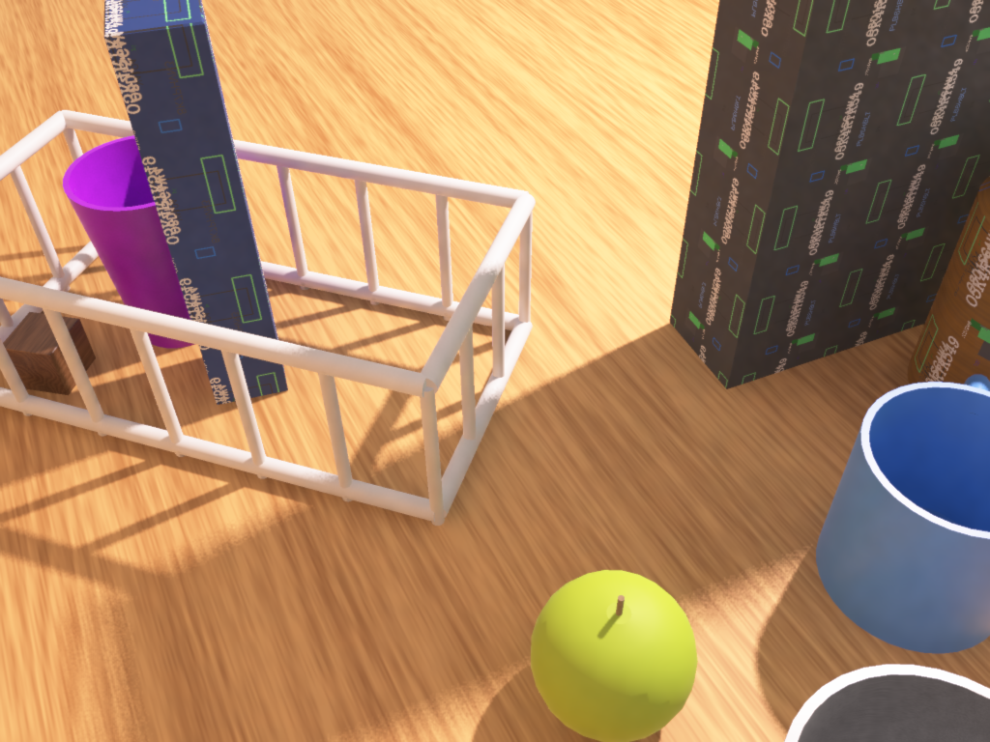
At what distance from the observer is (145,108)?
39.4cm

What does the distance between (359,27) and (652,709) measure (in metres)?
0.681

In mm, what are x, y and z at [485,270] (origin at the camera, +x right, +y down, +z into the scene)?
(-4, -47, 443)

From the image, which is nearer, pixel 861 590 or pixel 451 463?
pixel 861 590

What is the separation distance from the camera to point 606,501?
0.466m

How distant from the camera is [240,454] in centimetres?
47.5

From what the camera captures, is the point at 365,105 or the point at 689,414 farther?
the point at 365,105

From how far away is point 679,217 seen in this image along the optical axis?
2.083 feet

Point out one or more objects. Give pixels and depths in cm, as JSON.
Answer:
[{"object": "box", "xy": [193, 175], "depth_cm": 42.0}]

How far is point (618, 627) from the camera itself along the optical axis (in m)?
0.350

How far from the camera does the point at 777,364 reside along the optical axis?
20.58 inches

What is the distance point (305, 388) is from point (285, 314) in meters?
0.066

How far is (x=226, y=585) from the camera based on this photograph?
17.07 inches

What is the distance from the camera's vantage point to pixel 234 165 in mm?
423

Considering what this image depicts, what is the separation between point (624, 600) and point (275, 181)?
43.9cm

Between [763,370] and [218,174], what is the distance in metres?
0.299

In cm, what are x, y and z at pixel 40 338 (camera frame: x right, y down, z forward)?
(-24.2, -1.7, 51.0)
